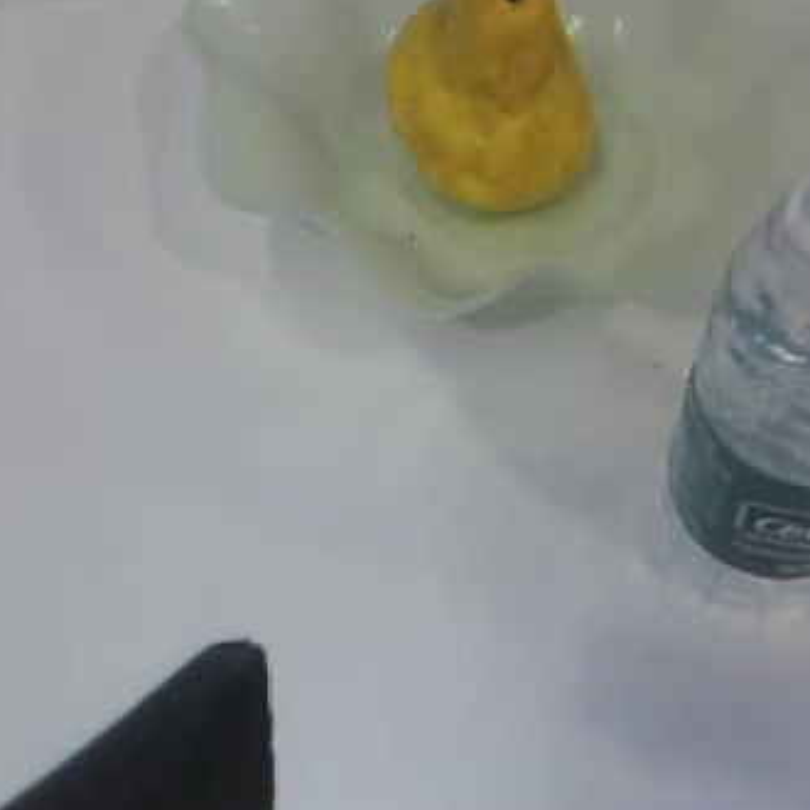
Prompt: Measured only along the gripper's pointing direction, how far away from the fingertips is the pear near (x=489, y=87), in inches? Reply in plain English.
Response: Along the tool axis, the pear near (x=489, y=87) sits beyond the tool tip by 11.1 in.

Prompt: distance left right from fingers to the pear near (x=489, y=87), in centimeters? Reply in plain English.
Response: Relative to the jaws, the side-to-side position of the pear near (x=489, y=87) is 3.1 cm to the left.

